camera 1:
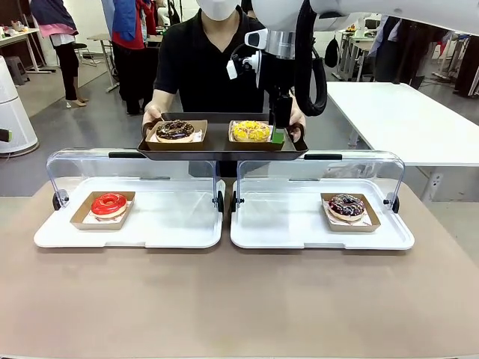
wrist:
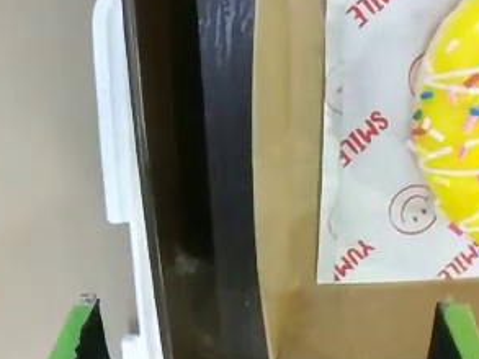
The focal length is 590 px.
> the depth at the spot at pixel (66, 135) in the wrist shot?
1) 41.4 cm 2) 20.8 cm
1
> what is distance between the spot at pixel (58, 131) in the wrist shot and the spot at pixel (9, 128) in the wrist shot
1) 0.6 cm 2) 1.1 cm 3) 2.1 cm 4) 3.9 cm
4
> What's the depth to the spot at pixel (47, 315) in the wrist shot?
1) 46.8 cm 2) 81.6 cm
1
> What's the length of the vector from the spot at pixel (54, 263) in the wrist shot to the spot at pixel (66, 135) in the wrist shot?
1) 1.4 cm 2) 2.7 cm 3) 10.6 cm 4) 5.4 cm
3
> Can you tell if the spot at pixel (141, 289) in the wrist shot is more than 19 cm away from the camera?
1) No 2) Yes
2
